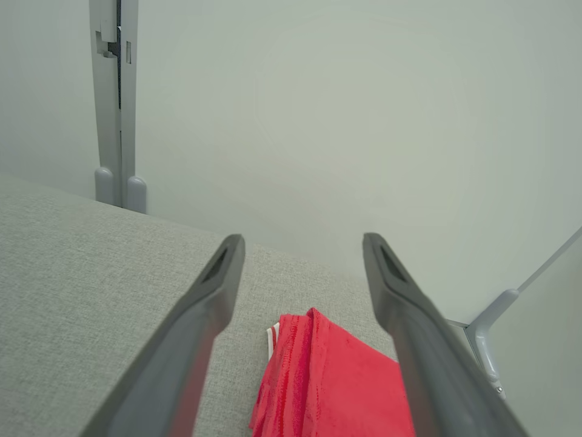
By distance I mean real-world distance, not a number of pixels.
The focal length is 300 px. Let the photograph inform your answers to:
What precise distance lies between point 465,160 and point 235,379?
56.8 cm

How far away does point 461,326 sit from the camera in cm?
85.4

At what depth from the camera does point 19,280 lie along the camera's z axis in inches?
9.83

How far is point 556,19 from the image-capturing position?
0.445m

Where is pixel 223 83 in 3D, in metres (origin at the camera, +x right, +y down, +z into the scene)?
(-0.120, -0.241, 0.529)

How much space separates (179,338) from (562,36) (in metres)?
0.686

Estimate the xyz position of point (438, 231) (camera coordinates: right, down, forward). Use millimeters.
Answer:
(336, 30, 675)

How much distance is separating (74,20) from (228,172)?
36.4cm

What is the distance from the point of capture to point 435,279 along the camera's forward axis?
757 millimetres

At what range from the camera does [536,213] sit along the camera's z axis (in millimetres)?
633

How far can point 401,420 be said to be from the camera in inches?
9.37

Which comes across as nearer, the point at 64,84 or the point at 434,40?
the point at 434,40

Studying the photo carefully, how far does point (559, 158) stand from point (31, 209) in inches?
33.59

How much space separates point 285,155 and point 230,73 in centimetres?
17.8

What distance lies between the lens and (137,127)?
0.588 m

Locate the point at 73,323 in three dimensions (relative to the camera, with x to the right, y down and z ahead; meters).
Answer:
(-0.175, 0.085, 0.236)

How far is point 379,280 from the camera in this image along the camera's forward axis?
3.48 inches

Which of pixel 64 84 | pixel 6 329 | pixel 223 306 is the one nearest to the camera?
pixel 223 306

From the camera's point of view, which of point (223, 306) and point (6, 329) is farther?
point (6, 329)

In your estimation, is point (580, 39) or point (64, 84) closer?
point (580, 39)

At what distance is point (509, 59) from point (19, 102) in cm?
91.0

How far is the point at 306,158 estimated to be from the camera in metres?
0.597

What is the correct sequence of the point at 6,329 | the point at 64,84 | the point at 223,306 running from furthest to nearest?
the point at 64,84 → the point at 6,329 → the point at 223,306
